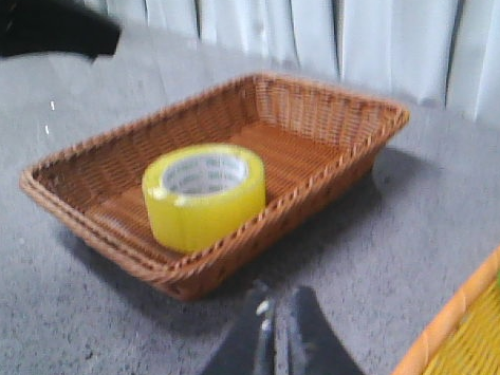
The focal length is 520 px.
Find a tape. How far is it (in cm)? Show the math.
Pixel: (199, 174)
Opposite edges: (147, 208), (264, 182)
Span in the image = √((264 − 147)² + (208 − 182)²) = 120 px
Physical span ≈ 10.4 cm
Distance = focal length × physical span ÷ span in the image = 520 × 10.4 ÷ 120 = 45.1 cm
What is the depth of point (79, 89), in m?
0.85
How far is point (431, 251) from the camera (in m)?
0.46
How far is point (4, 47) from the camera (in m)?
0.29
